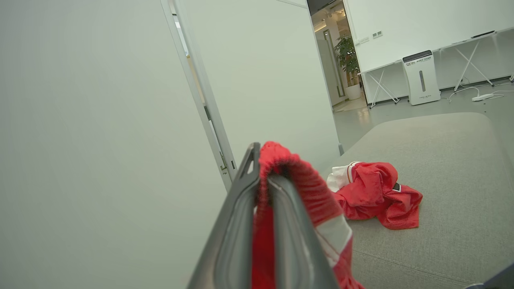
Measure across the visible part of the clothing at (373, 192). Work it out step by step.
True span ~ 12.6 cm
Edges: (370, 217), (378, 162)
Span in the image = sqrt((378 - 370)**2 + (217 - 162)**2) = 56 px
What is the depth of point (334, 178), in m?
0.52
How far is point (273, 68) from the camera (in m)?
1.02
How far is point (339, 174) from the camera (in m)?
0.50
